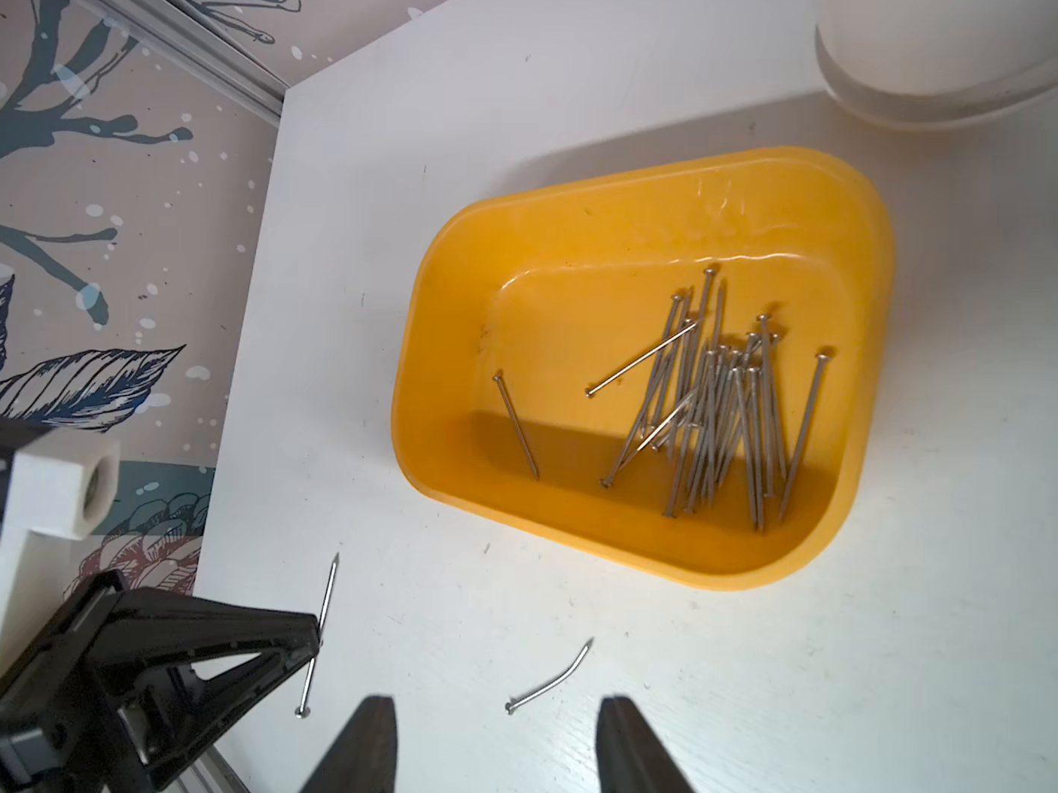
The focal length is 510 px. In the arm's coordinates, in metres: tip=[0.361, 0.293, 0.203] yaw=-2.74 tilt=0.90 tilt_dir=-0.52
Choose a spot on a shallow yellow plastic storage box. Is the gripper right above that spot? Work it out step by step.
Shallow yellow plastic storage box: at (553, 270)
Going straight down, the gripper lands at: (739, 619)
Error right in the image ≈ -0.091 m
Error up in the image ≈ 0.196 m
Image right, in the arm's axes = (cos(yaw), sin(yaw)) = (cos(-2.74), sin(-2.74)) = (-0.920, -0.391)
Image up, in the arm's axes = (-sin(yaw), cos(yaw)) = (0.391, -0.920)
Move = error right · image right + error up · image up = -0.091 · (-0.920, -0.391) + 0.196 · (0.391, -0.920) = (0.160, -0.145) m
Goal = tip + move = (0.361, 0.293) + (0.160, -0.145) = (0.521, 0.148) m
Distance to move = √(0.160² + (-0.145)²) = 0.216 m
Lined up (within 0.02 m)? 0.216 ≥ 0.02, so no
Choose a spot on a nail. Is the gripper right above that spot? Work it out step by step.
Nail: at (498, 379)
Going straight down, the gripper lands at: (739, 619)
Error right in the image ≈ -0.137 m
Error up in the image ≈ 0.138 m
Image right, in the arm's axes = (cos(yaw), sin(yaw)) = (cos(-2.74), sin(-2.74)) = (-0.920, -0.391)
Image up, in the arm's axes = (-sin(yaw), cos(yaw)) = (0.391, -0.920)
Move = error right · image right + error up · image up = -0.137 · (-0.920, -0.391) + 0.138 · (0.391, -0.920) = (0.180, -0.073) m
Goal = tip + move = (0.361, 0.293) + (0.180, -0.073) = (0.541, 0.220) m
Distance to move = √(0.180² + (-0.073)²) = 0.194 m
Lined up (within 0.02 m)? 0.194 ≥ 0.02, so no
